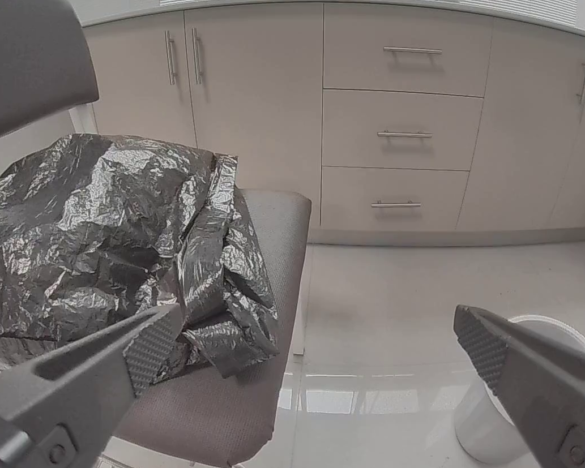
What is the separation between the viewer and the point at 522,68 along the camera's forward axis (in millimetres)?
565

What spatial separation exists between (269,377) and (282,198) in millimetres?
267

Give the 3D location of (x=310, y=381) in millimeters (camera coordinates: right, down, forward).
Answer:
(37, 345, 669)

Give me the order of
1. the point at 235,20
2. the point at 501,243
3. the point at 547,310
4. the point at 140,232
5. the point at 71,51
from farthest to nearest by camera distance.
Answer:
the point at 501,243 → the point at 547,310 → the point at 235,20 → the point at 71,51 → the point at 140,232

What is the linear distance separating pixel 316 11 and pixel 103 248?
0.678 metres

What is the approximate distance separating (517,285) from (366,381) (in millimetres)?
599

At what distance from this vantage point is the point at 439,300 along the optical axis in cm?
82.3

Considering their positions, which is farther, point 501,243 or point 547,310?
point 501,243

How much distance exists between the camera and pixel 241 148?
2.683ft

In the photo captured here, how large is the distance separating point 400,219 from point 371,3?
2.095 ft

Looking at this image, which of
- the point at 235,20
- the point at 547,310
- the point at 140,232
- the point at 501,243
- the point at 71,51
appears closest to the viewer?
the point at 140,232

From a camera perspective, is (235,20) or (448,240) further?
(448,240)

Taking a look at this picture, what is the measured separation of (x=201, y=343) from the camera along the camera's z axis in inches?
8.23

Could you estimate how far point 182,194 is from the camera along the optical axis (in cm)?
30.4

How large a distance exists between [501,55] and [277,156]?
0.689 metres

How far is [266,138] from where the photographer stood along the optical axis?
0.789 m

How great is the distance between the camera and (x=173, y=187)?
306 mm

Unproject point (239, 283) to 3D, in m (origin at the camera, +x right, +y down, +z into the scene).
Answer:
(-0.049, 0.046, 0.273)

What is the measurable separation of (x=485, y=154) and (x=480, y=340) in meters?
0.862

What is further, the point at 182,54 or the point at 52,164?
the point at 182,54

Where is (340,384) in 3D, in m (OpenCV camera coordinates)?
(0.105, 0.352, 0.656)

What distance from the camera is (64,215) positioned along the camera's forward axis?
0.219m

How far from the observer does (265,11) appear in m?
0.582
